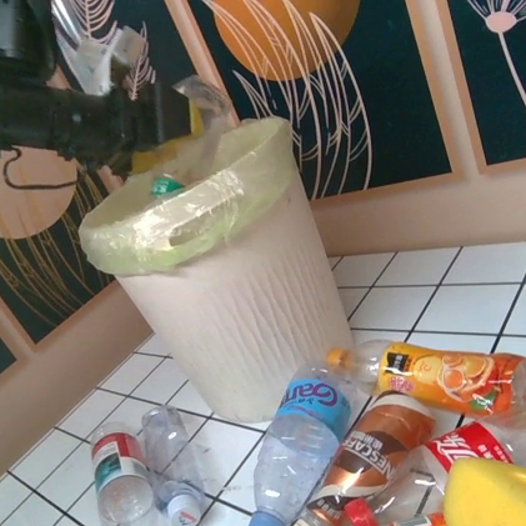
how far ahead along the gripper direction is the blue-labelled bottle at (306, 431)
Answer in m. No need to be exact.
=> 0.30 m
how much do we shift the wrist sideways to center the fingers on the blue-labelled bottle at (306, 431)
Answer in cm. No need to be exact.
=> 11 cm right
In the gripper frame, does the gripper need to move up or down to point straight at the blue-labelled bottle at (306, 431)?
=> down
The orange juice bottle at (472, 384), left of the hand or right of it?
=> right
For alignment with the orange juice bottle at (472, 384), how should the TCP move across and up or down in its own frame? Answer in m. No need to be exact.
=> 0.24 m right and 0.18 m down
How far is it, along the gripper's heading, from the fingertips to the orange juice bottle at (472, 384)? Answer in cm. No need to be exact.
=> 29 cm
